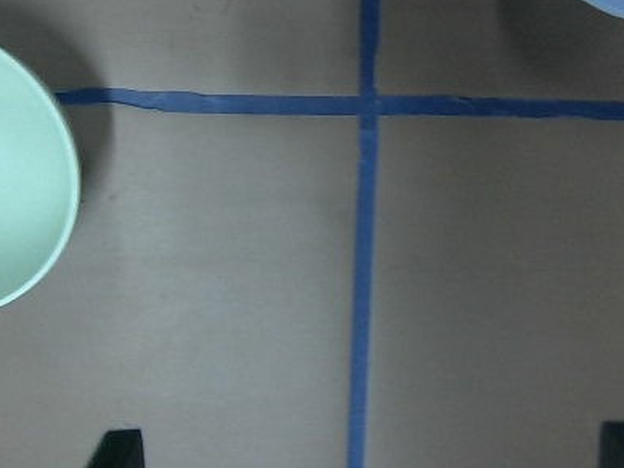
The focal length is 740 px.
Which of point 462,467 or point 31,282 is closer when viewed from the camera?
point 31,282

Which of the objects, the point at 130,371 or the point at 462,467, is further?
the point at 462,467

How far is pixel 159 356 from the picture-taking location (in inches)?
16.39

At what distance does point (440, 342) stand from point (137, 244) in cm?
17.6

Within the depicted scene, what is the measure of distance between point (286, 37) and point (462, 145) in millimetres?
108

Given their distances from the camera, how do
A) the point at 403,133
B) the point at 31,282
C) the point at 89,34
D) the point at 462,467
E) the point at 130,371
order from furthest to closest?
1. the point at 462,467
2. the point at 130,371
3. the point at 403,133
4. the point at 89,34
5. the point at 31,282

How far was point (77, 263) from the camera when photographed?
39.8cm

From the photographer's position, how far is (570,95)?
38.5 centimetres

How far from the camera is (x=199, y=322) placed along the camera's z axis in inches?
16.20

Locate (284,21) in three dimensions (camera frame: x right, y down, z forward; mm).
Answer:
(-14, -107, 366)

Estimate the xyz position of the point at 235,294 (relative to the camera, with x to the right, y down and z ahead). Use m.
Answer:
(-0.042, 0.032, 0.408)

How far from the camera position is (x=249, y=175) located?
1.275ft

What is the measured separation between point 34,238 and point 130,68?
0.10 metres

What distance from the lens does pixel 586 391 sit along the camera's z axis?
0.44 meters

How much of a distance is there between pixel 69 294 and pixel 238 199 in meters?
0.10

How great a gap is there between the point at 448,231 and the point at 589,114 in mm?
96

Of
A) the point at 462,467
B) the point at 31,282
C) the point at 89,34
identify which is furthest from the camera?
the point at 462,467

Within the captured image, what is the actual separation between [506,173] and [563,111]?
0.04 meters

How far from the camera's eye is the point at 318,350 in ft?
1.38

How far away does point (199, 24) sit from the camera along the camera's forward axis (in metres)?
0.36

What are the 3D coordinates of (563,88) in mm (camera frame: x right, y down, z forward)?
(131, -76, 384)

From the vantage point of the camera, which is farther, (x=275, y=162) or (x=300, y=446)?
(x=300, y=446)

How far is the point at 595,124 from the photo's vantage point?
39.1 cm
